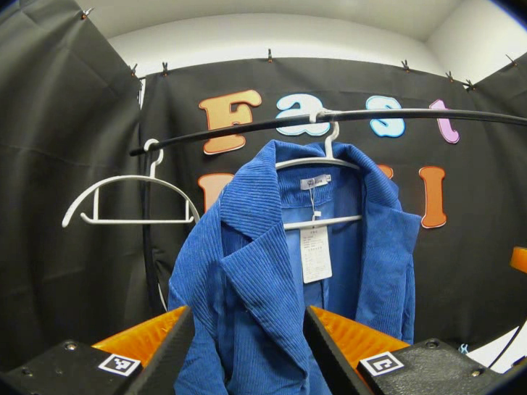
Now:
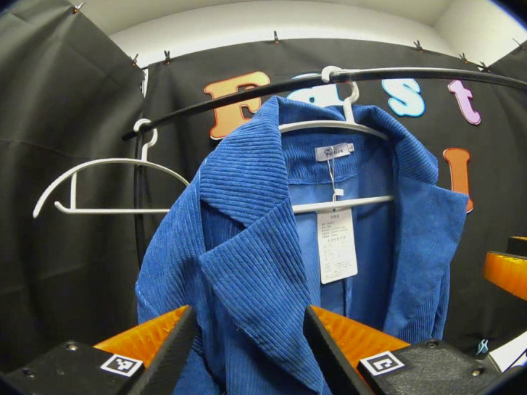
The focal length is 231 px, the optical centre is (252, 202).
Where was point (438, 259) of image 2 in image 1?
[396, 266]
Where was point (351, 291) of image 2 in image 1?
[327, 290]
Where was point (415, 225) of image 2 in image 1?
[376, 239]
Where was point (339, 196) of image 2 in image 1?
[318, 217]
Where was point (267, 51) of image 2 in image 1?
[261, 68]
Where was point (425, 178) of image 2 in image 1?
[386, 203]
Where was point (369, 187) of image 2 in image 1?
[342, 208]
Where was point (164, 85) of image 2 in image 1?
[161, 98]
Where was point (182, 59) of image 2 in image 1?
[179, 72]
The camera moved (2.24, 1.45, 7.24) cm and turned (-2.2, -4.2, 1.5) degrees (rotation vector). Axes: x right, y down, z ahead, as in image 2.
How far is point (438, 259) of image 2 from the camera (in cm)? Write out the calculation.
Same point in image 1: (396, 266)
Lens distortion: too large to triangulate
Estimated depth ≈ 17.5 cm
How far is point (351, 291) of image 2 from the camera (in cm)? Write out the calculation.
Same point in image 1: (327, 290)
Lens distortion: too large to triangulate
Estimated depth ≈ 23.1 cm
